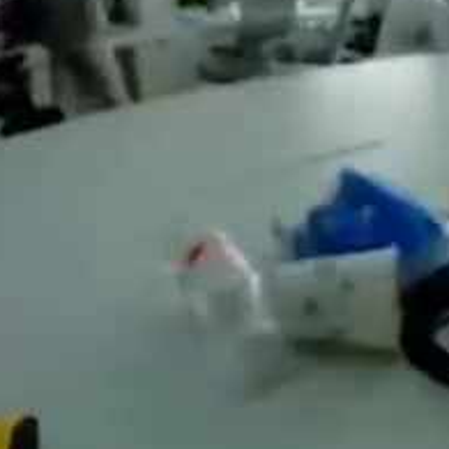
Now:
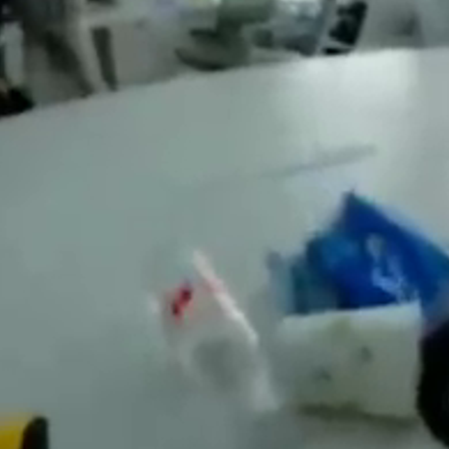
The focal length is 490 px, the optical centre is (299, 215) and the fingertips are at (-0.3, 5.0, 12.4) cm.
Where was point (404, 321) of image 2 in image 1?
[383, 261]
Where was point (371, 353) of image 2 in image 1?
[353, 286]
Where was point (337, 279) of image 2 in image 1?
[333, 240]
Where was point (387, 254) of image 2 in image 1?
[379, 219]
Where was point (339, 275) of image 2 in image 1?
[335, 236]
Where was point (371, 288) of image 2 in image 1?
[361, 244]
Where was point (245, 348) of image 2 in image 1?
[248, 291]
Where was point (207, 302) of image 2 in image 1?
[217, 256]
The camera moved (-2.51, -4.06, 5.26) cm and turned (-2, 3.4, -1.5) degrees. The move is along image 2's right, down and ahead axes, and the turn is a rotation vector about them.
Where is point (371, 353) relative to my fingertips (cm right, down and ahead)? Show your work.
Same point in image 1: (353, 286)
Lens distortion: small
Corrected for the turn = (353, 286) rotated by (2, -3.4, 1.5) degrees = (322, 269)
Shift in y = 269 − 353 = -84 px
Pixels from centre = 269 − 215 = 54 px
Depth = (focal length × move down − pixels from centre × move ahead) ÷ shift = (490 × (-4.06) − 54 × 5.26) ÷ (-84) = (-1989.4 − 284.04) ÷ (-84) = -2273.44 ÷ (-84) = 27.1 cm
Right of the camera ≈ 4.1 cm
Down from the camera ≈ 7.8 cm
Offset = (right, down, depth) − fingertips = (4.1, 7.8, 27.1) − (-0.3, 5.0, 12.4) = (4.4, 2.8, 14.7) cm
Between the fingers? no
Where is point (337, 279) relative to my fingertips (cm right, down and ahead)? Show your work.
Same point in image 1: (333, 240)
Lens distortion: small
Corrected for the turn = (333, 240) rotated by (2, -3.4, 1.5) degrees = (303, 223)
Shift in y = 223 − 279 = -56 px
Pixels from centre = 223 − 215 = 8 px
Depth = (focal length × move down − pixels from centre × move ahead) ÷ shift = (490 × (-4.06) − 8 × 5.26) ÷ (-56) = (-1989.4 − 42.08) ÷ (-56) = -2031.48 ÷ (-56) = 36.3 cm
Right of the camera = (x − centre x) × depth ÷ focal length = (337 − 299) × 36.3 ÷ 490 = 2.8 cm
Down from the camera = (y − centre y) × depth ÷ focal length = (279 − 215) × 36.3 ÷ 490 = 4.7 cm
Offset = (right, down, depth) − fingertips = (2.8, 4.7, 36.3) − (-0.3, 5.0, 12.4) = (3.1, -0.3, 23.9) cm
Between the fingers? no
